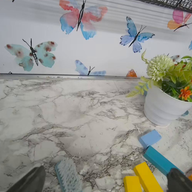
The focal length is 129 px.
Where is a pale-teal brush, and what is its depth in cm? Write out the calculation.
Location: (69, 180)
Edges: (61, 189), (82, 183)
Apparent size = sqrt((82 - 61)^2 + (189 - 183)^2) = 22 px
Actual size: about 4.0 cm
Distance from the camera = focal length * actual size / apparent size = 129 * 4.0 / 22 = 23.5 cm
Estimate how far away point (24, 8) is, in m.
0.334
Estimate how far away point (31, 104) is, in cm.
36.3
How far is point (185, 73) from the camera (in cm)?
30.1
